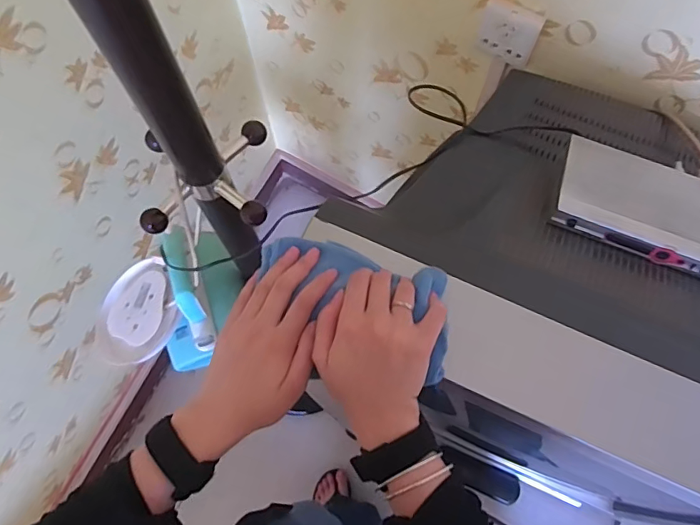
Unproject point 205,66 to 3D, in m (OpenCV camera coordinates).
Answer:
(-0.291, -0.399, 1.029)

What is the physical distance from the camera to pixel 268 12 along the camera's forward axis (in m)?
1.029

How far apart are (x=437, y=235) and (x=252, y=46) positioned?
0.840 meters

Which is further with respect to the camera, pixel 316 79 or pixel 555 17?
pixel 316 79

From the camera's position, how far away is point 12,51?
0.667 metres

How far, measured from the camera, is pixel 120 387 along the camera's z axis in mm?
1228

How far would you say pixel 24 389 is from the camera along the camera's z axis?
93.1cm

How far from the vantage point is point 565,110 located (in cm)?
65.0

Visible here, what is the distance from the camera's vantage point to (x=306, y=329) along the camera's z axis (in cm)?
41.1

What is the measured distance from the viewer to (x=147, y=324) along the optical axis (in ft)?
2.447

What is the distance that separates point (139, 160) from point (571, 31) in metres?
0.784

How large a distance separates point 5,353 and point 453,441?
2.476 feet

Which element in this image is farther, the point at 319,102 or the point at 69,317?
the point at 319,102

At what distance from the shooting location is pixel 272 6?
1003 millimetres

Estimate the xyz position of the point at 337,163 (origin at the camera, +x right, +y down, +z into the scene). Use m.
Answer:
(-0.034, -0.279, 1.398)

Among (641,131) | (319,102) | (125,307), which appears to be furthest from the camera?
(319,102)

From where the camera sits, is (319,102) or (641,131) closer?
(641,131)

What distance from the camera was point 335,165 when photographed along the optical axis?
4.623ft

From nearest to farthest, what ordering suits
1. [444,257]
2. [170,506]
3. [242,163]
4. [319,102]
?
[170,506]
[444,257]
[319,102]
[242,163]

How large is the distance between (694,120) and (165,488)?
79.5cm

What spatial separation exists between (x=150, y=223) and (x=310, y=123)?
0.812 meters

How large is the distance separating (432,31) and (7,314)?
0.829 meters

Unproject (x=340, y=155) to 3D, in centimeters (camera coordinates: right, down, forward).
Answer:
(-2.5, -29.3, 136.1)
